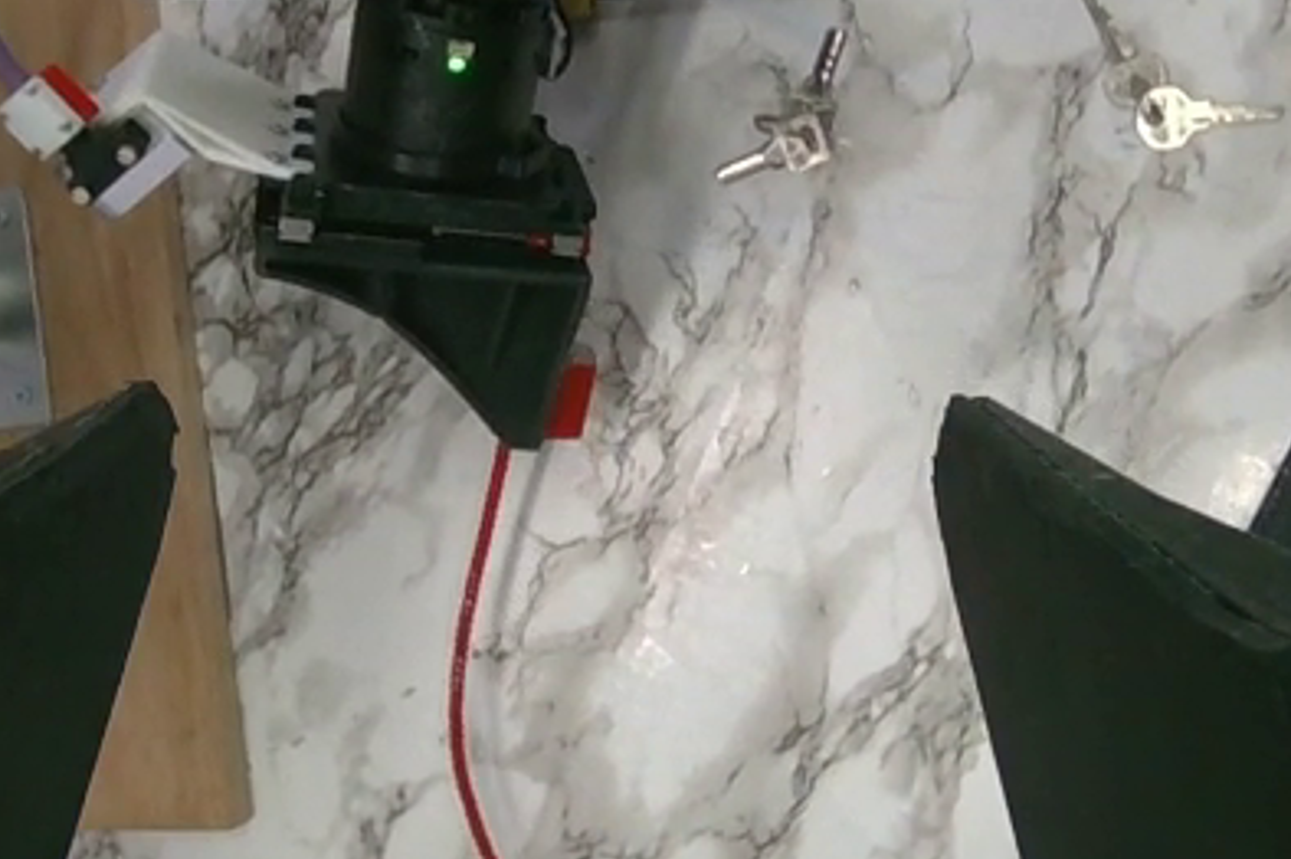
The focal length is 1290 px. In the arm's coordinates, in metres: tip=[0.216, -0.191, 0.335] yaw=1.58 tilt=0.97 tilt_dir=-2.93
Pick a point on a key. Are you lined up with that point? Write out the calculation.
Key: pixel (1174, 119)
Spot straight below the gripper: (840, 378)
Offset right in the picture ≈ 0.113 m
Offset up in the picture ≈ 0.086 m
Picture right, in the arm's axes = (cos(yaw), sin(yaw)) = (cos(1.58), sin(1.58)) = (-0.009, 1.000)
Picture up, in the arm's axes = (-sin(yaw), cos(yaw)) = (-1.000, -0.009)
Move = offset right × picture right + offset up × picture up = 0.113 × (-0.009, 1.000) + 0.086 × (-1.000, -0.009) = (-0.087, 0.112) m
Goal = tip + move = (0.216, -0.191) + (-0.087, 0.112) = (0.129, -0.079) m
Length of the move = √((-0.087)² + 0.112²) = 0.142 m
Lined up (within 0.02 m)? 0.142 ≥ 0.02, so no
